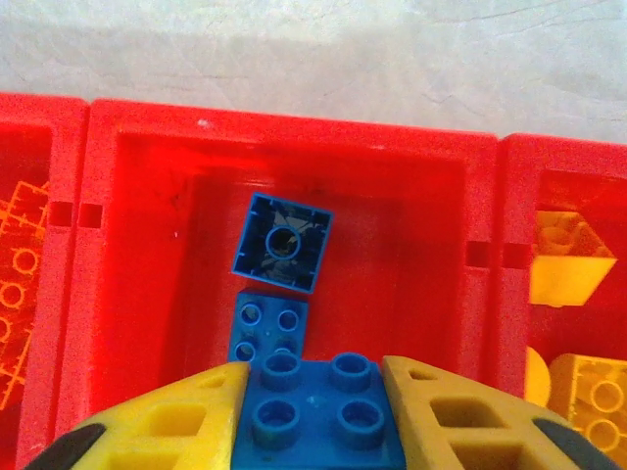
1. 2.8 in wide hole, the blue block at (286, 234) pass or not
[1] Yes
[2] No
1
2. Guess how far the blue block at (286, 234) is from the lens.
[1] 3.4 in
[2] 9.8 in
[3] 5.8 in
3
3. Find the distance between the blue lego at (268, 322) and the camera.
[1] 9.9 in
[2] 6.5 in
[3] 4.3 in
2
